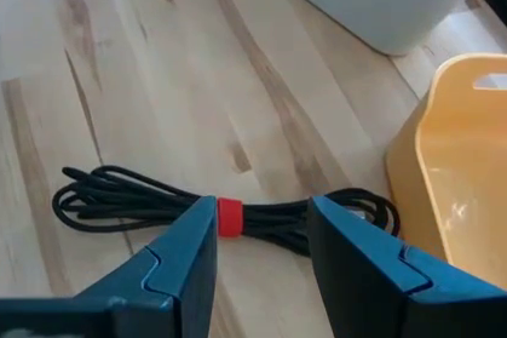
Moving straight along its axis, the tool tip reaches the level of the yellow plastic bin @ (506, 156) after 166 mm.
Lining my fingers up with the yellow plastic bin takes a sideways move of 186 mm to the right.
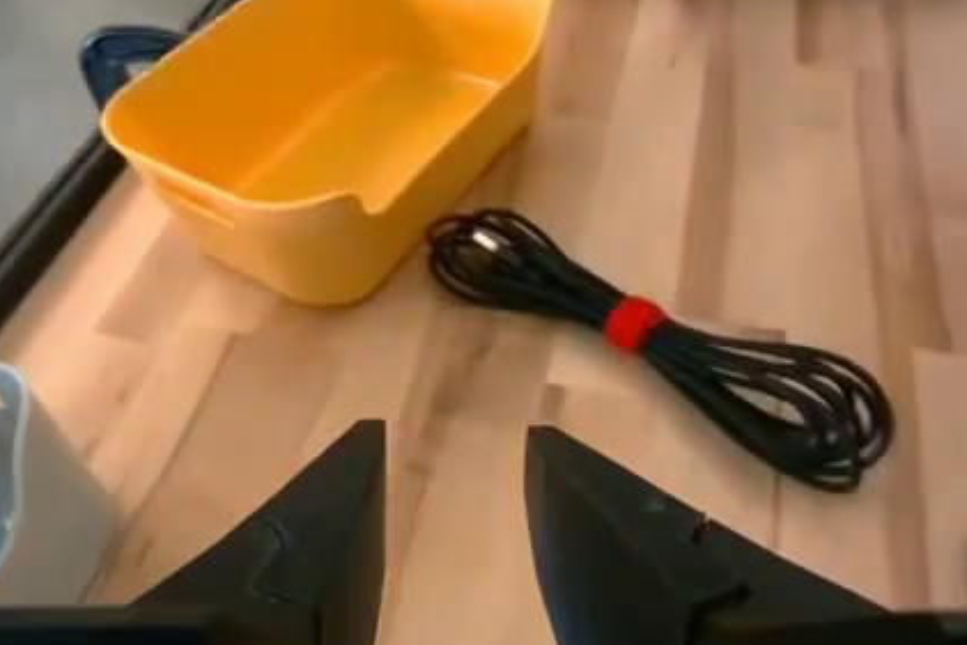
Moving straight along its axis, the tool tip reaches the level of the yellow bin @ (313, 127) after 344 mm.
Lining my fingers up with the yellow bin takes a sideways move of 54 mm to the left.
